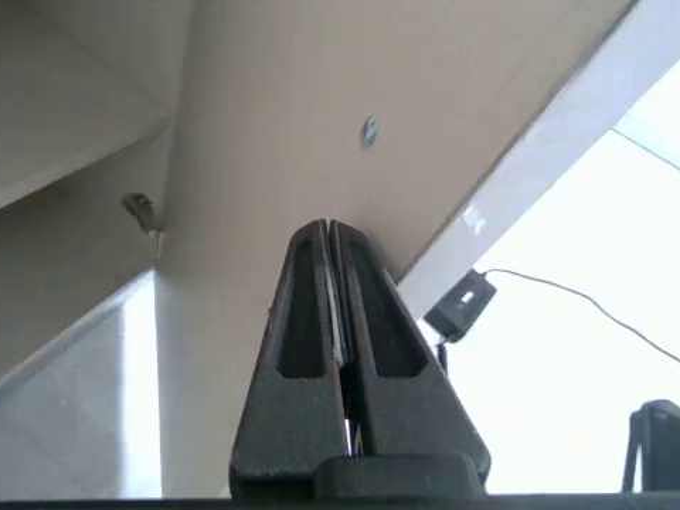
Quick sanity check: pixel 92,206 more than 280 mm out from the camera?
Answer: yep
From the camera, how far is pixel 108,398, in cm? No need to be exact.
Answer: 67 cm
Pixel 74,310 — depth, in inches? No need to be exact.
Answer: 23 in
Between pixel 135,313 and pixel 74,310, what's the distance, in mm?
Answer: 192 mm
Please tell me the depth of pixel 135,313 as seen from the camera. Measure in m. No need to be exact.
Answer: 0.76 m
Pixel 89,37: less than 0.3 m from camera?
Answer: nope
